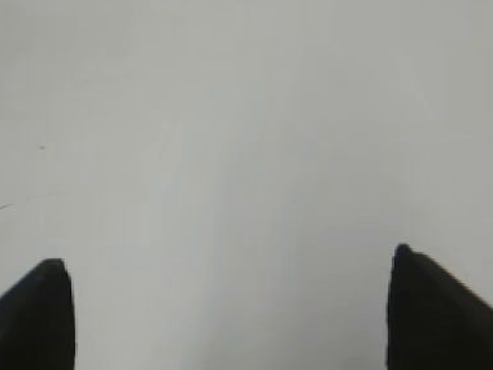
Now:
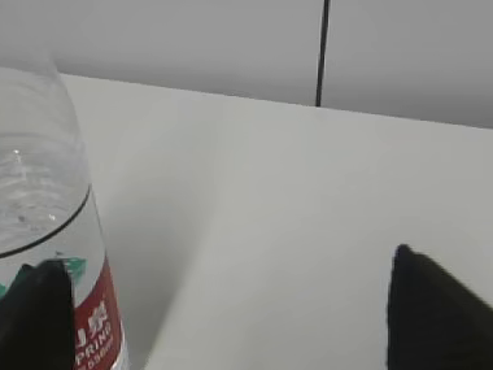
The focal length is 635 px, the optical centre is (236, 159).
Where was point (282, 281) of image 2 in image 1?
out of view
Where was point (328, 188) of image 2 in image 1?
out of view
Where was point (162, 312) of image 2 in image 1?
out of view
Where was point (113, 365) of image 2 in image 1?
out of view
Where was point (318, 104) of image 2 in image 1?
out of view
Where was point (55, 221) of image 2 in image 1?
out of view
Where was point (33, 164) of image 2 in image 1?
out of view
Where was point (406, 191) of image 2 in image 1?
out of view
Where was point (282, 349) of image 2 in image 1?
out of view
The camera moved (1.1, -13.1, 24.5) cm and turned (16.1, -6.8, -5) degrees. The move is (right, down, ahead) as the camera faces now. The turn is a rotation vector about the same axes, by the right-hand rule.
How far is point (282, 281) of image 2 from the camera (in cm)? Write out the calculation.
In image 1: out of view, so can't triangulate
Estimated depth ≈ 35.4 cm
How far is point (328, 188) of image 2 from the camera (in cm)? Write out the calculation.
In image 1: out of view, so can't triangulate
Estimated depth ≈ 41.1 cm
